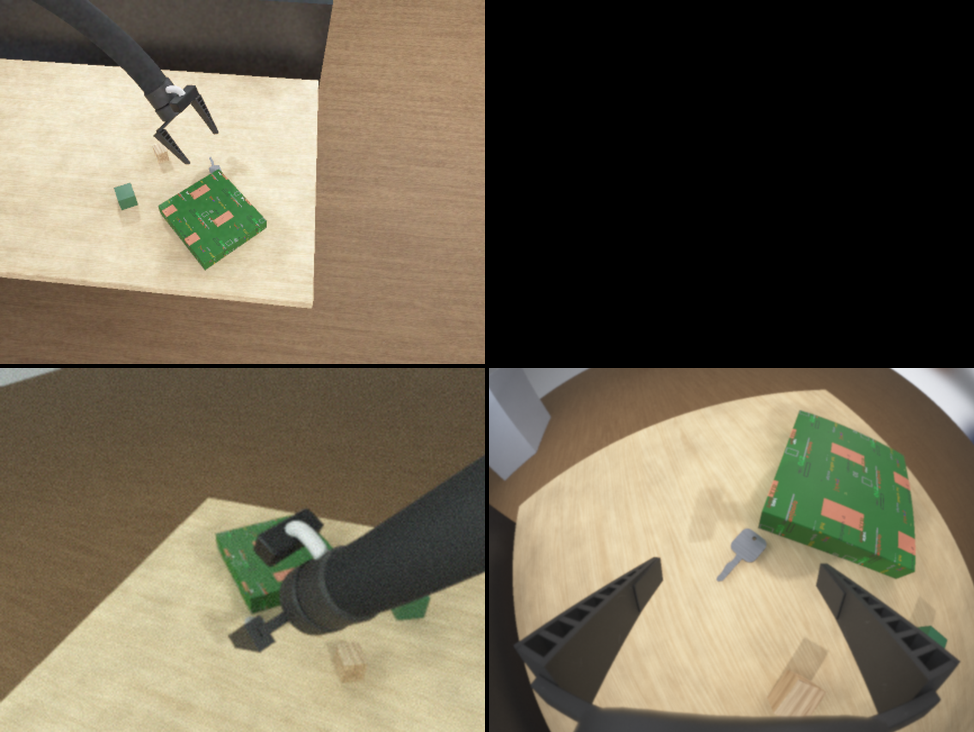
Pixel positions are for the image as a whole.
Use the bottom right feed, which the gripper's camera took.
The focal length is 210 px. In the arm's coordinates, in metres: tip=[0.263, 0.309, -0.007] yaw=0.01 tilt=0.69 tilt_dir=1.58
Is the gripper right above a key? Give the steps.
Key: pixel (744, 551)
Spot straight below the gripper: (739, 586)
Gap right in the picture ≈ 0.003 m
Gap up in the picture ≈ 0.031 m
Picture right, in the arm's axes = (cos(yaw), sin(yaw)) = (cos(0.01), sin(0.01)) = (1.000, 0.010)
Picture up, in the arm's axes = (-sin(yaw), cos(yaw)) = (-0.010, 1.000)
Move = gap right × picture right + gap up × picture up = 0.003 × (1.000, 0.010) + 0.031 × (-0.010, 1.000) = (0.003, 0.031) m
Target = tip + move = (0.263, 0.309) + (0.003, 0.031) = (0.266, 0.340) m
Distance to move = √(0.003² + 0.031²) = 0.031 m
Lined up (within 0.02 m)? 0.031 ≥ 0.02, so no
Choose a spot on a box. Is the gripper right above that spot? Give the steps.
Box: pixel (844, 497)
Spot straight below the gripper: (739, 586)
Gap right in the picture ≈ 0.093 m
Gap up in the picture ≈ 0.076 m
Picture right, in the arm's axes = (cos(yaw), sin(yaw)) = (cos(0.01), sin(0.01)) = (1.000, 0.010)
Picture up, in the arm's axes = (-sin(yaw), cos(yaw)) = (-0.010, 1.000)
Move = gap right × picture right + gap up × picture up = 0.093 × (1.000, 0.010) + 0.076 × (-0.010, 1.000) = (0.092, 0.077) m
Target = tip + move = (0.263, 0.309) + (0.092, 0.077) = (0.355, 0.386) m
Distance to move = √(0.092² + 0.077²) = 0.120 m
Lined up (within 0.02 m)? 0.120 ≥ 0.02, so no
